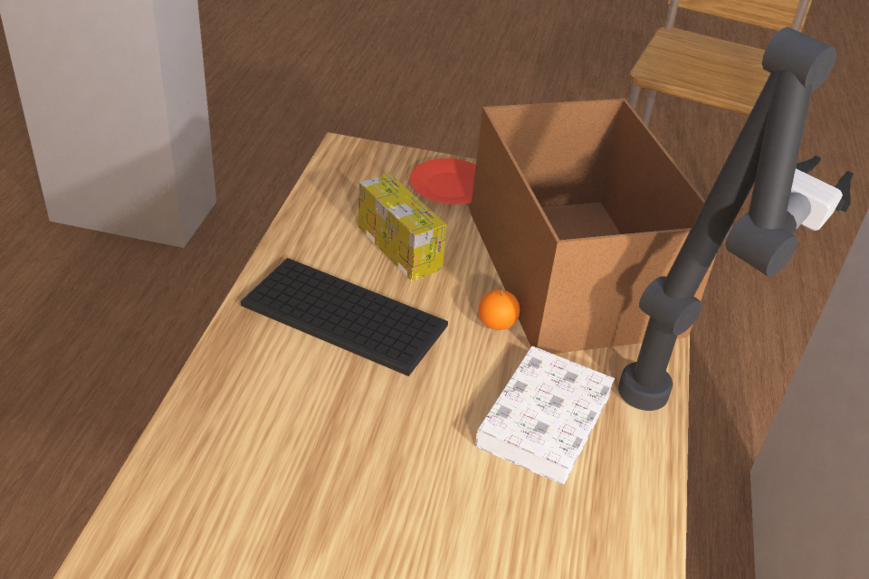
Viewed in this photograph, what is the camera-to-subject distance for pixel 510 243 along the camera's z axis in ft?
4.954

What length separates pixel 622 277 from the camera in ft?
4.535

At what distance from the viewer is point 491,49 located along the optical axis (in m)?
3.902

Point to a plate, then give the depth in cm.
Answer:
[444,180], 179.6 cm

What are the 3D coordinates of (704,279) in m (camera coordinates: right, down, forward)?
(0.410, -0.016, 1.427)

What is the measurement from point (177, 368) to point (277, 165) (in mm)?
972

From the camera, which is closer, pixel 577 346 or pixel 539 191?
pixel 577 346

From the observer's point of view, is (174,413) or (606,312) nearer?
(174,413)

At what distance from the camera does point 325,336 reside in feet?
4.695

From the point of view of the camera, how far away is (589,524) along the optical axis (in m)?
1.216

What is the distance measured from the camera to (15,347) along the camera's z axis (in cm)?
239.9

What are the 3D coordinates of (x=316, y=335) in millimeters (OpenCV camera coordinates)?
(-181, 70, 1439)

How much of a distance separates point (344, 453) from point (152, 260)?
1616 mm

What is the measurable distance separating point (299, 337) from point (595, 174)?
64.7cm

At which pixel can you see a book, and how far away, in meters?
(545, 414), 1.309 meters

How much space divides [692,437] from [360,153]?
1.117 metres

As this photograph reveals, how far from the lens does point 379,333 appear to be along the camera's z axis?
1442 millimetres

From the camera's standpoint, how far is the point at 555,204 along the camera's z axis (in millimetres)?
1755

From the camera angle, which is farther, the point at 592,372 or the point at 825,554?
the point at 825,554
